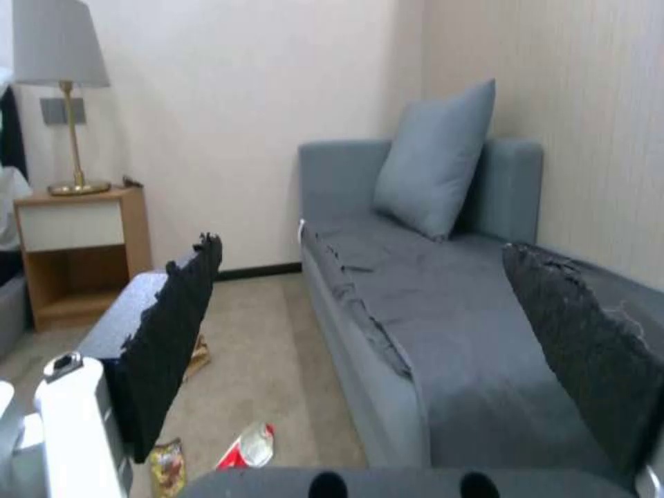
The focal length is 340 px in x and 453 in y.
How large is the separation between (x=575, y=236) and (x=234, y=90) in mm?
1616

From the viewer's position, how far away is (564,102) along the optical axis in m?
1.113

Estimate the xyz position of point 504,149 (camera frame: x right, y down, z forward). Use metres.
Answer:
(0.624, -0.275, 1.219)

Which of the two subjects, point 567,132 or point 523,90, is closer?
point 567,132

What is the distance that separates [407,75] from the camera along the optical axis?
1987 millimetres

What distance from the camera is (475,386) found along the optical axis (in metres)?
0.560

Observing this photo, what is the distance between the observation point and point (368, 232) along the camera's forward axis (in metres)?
1.395

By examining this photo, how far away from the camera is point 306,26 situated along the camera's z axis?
181.2 centimetres

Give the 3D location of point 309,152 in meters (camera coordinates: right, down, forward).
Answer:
(-0.125, -0.393, 1.798)

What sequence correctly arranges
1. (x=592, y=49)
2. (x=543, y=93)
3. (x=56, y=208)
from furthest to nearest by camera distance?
(x=56, y=208) > (x=543, y=93) > (x=592, y=49)

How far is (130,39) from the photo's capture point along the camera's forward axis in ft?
5.376

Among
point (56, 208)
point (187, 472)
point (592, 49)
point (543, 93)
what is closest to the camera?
point (187, 472)

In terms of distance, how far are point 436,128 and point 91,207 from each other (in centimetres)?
147.4

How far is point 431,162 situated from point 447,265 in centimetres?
44.4

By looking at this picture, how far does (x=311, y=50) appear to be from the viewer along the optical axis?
1.842 meters

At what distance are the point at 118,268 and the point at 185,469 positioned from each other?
1.186 m

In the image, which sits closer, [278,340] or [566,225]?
[566,225]

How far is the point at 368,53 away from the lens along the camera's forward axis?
1.914 m

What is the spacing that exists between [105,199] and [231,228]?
62.5cm

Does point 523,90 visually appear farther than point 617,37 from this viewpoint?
Yes

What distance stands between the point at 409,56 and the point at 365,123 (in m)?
0.389

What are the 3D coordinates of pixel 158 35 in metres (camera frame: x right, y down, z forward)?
(-0.869, -0.804, 1.665)

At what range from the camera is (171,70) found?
1705 millimetres
